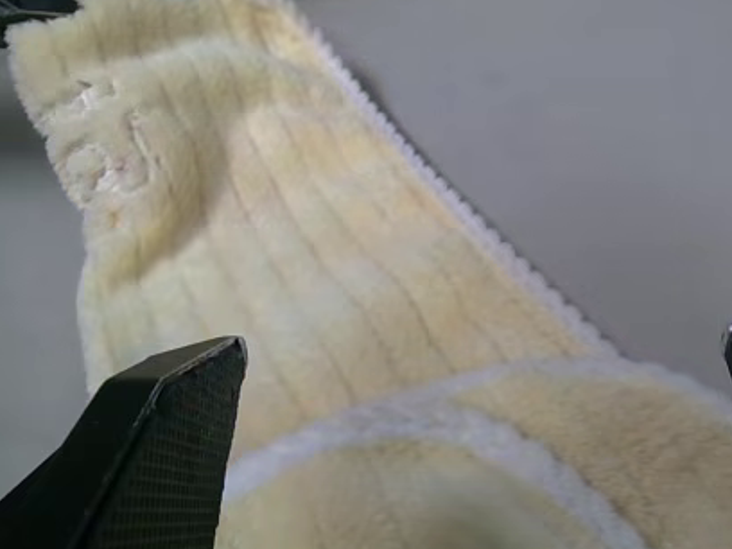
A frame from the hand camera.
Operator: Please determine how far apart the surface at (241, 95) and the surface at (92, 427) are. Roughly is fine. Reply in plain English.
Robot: ~23 centimetres
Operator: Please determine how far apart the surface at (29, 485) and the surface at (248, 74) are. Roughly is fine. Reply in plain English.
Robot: ~25 centimetres
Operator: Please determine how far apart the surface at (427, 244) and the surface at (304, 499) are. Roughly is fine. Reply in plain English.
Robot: ~8 centimetres
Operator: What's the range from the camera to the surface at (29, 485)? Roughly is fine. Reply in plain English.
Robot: Looks like 7 centimetres.
